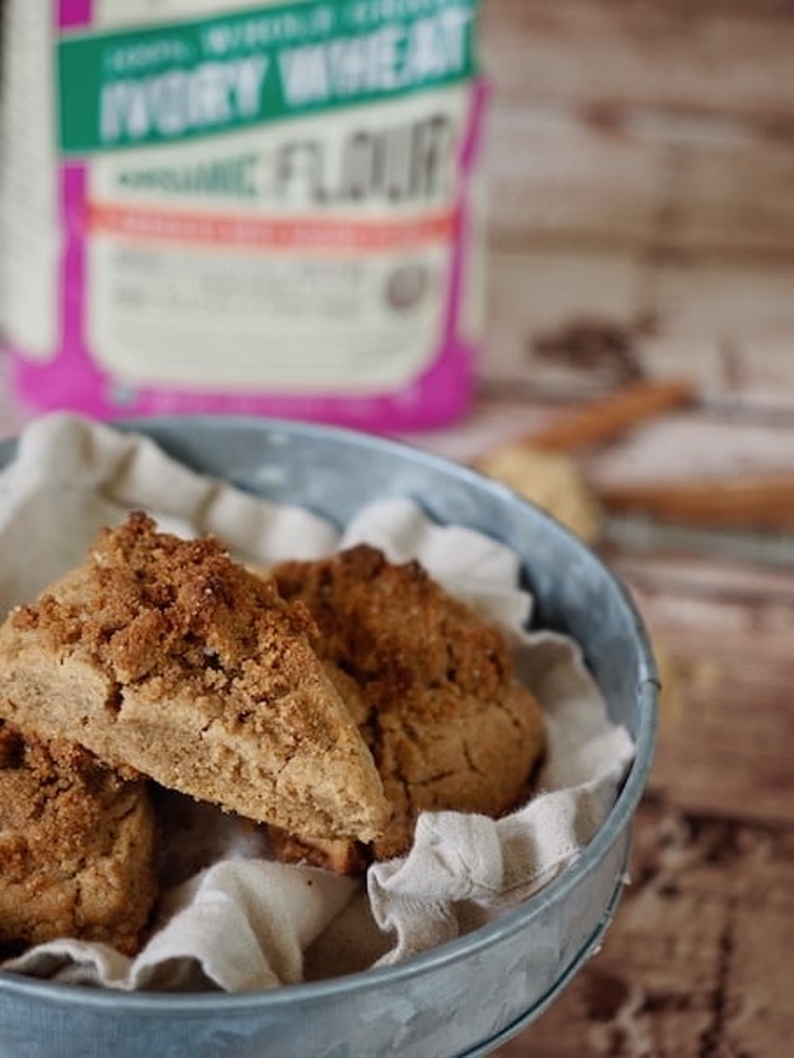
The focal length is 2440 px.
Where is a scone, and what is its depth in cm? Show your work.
Pixel: (418, 691)
Edge pixels: (345, 552), (484, 813)
Size in pixels = sqrt((484 - 345)^2 + (813 - 552)^2) = 296 px
True size ≈ 7.0 cm
Depth = focal length * true size / size in pixels = 2440 * 7.0 / 296 = 57.7 cm
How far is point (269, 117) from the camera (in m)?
0.795
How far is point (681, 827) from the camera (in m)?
0.695
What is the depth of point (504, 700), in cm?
58.3
